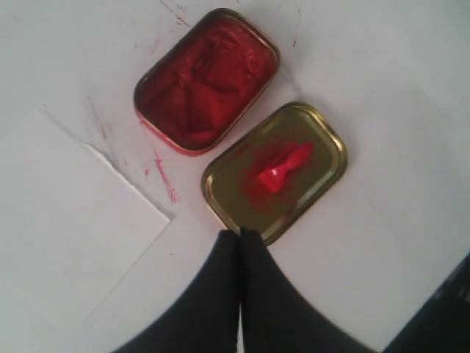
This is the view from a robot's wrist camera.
1. With the red ink tin near column 196, row 92 as reference, answer right or left: where is the white paper near column 77, row 227 in the image?
left
2. I need the image direction: is the red ink tin near column 196, row 92 up or down from the white paper near column 77, row 227 in this shot?
up
